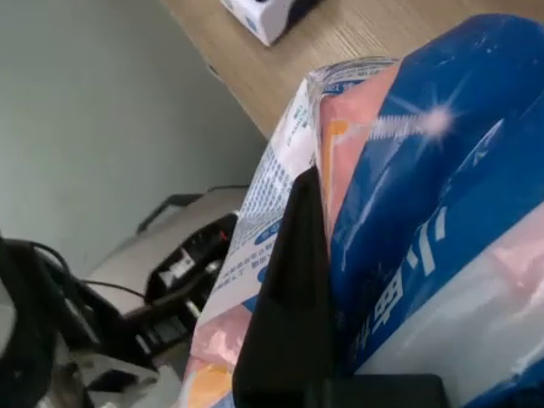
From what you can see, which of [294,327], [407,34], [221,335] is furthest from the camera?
[407,34]

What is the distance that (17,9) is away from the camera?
1.63m

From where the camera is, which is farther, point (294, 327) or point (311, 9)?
point (311, 9)

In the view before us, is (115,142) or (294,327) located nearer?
(294,327)

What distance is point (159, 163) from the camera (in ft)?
4.36

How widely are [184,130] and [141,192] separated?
24.4cm

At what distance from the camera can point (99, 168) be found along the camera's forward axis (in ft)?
4.55

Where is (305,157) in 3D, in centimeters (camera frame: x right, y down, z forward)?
(1.1, -1.4, 12.3)

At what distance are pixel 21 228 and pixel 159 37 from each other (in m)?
0.81

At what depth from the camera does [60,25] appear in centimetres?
156.4

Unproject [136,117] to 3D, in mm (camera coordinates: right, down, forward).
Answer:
(-451, -293, 1392)

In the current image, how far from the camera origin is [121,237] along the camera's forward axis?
4.299ft

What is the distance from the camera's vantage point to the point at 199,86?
1.35 meters

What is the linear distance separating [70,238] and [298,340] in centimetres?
145.5

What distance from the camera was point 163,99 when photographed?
138.0 cm

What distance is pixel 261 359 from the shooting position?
2.70 inches

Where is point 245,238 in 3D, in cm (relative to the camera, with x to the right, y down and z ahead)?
(-0.8, 1.1, 12.7)

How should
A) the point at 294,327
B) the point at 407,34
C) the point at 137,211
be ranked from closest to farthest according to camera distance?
the point at 294,327 < the point at 407,34 < the point at 137,211

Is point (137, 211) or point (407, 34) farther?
point (137, 211)

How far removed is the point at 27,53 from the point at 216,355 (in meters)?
1.82

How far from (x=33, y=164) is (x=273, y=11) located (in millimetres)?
1330

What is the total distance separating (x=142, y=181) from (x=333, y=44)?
3.316ft

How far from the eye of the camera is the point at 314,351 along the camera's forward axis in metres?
0.07
